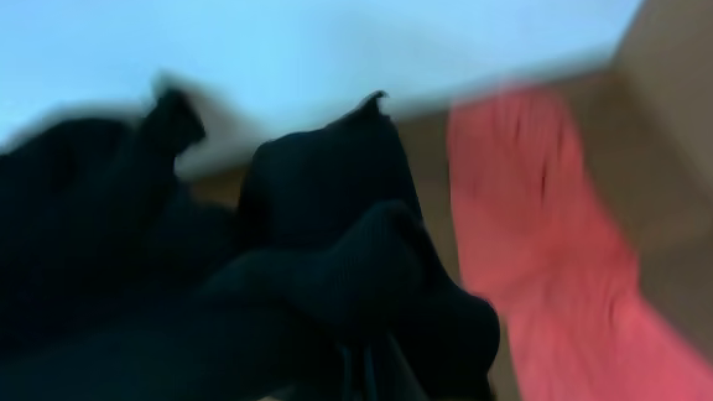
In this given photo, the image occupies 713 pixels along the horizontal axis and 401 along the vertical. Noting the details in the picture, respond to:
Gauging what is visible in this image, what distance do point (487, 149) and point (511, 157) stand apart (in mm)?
37

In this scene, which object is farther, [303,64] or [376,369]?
[303,64]

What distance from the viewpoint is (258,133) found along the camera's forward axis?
0.62 m

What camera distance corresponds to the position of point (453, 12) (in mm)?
497

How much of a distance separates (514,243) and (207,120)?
0.46 meters

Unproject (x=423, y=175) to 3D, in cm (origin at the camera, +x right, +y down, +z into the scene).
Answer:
(10.1, -3.8, 60.4)

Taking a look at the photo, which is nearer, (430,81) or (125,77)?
(125,77)

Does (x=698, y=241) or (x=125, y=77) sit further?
(x=698, y=241)

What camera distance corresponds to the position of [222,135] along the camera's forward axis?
0.61 m

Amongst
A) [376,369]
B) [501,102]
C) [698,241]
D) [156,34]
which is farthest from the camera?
[501,102]

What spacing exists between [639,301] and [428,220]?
27.6 cm

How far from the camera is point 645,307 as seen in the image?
1.601 feet

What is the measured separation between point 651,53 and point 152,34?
658 mm

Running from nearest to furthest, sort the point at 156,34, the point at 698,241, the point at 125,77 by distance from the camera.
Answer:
the point at 156,34 < the point at 125,77 < the point at 698,241

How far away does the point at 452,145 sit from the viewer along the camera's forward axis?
2.001 ft

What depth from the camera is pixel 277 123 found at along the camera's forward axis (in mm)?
608

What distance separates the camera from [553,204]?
0.55 metres

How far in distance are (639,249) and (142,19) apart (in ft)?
2.13

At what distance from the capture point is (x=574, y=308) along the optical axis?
0.50 meters

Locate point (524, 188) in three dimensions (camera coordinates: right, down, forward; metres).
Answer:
(0.236, -0.017, 0.564)

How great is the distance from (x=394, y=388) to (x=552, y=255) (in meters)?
0.53

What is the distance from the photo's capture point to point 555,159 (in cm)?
57.7

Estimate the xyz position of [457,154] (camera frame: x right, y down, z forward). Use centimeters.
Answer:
(15.1, -6.9, 60.0)
